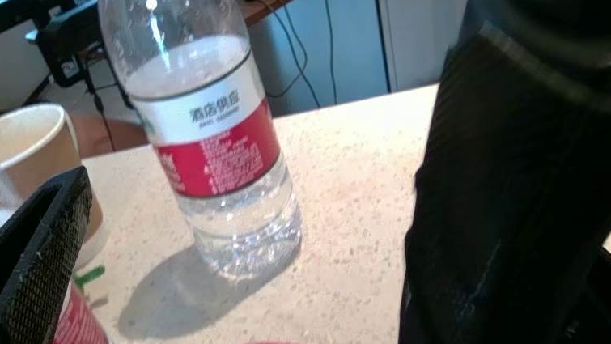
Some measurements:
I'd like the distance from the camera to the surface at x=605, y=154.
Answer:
56 mm.
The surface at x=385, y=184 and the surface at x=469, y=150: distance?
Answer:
281 mm.
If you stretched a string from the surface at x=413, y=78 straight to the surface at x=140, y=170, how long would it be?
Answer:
1390 mm.
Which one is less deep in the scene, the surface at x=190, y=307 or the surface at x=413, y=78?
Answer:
The surface at x=190, y=307.
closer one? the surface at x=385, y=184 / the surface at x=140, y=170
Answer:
The surface at x=385, y=184.
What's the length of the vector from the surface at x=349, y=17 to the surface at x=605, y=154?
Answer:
1604 mm.
